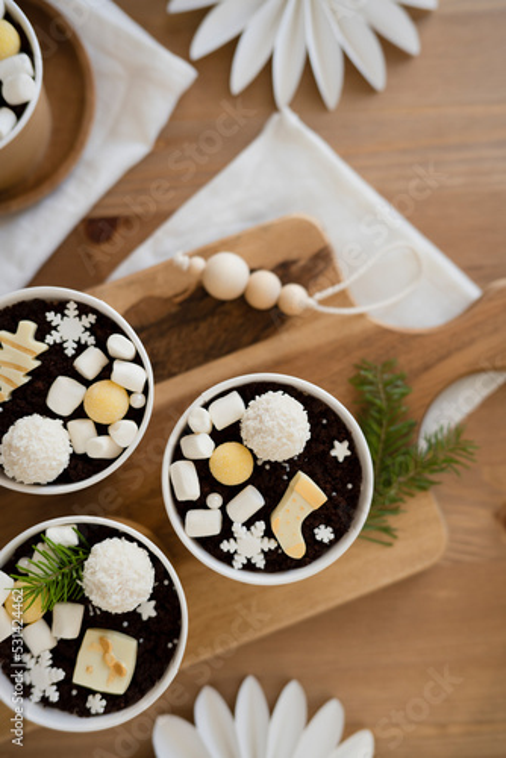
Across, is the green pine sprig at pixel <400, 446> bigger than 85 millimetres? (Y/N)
N
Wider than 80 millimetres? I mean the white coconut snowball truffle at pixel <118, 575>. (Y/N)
N
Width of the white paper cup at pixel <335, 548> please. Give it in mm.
89 millimetres
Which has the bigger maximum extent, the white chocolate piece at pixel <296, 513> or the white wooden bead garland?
the white wooden bead garland
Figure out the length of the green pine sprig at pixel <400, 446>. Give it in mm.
85 millimetres
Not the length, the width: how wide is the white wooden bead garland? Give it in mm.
18 millimetres
